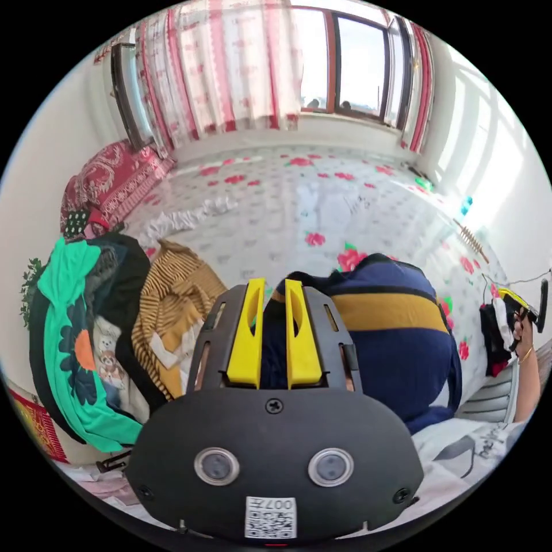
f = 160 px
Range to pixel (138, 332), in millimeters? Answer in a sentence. The distance from the camera to pixel (138, 332) is 353 millimeters.
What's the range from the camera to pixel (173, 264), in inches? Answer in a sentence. From where the picture was taken, pixel (173, 264) is about 22.5 inches away.
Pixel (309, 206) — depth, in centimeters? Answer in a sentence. From the viewpoint of this photo, pixel (309, 206) is 74.0 centimeters away.
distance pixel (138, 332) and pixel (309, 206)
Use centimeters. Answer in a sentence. Pixel (309, 206) lies at a distance from pixel (138, 332) of about 85.4 centimeters.
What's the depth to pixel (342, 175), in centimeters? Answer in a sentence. The range from the camera to pixel (342, 175) is 95.7 centimeters.
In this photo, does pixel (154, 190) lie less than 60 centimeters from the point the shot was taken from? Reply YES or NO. NO.
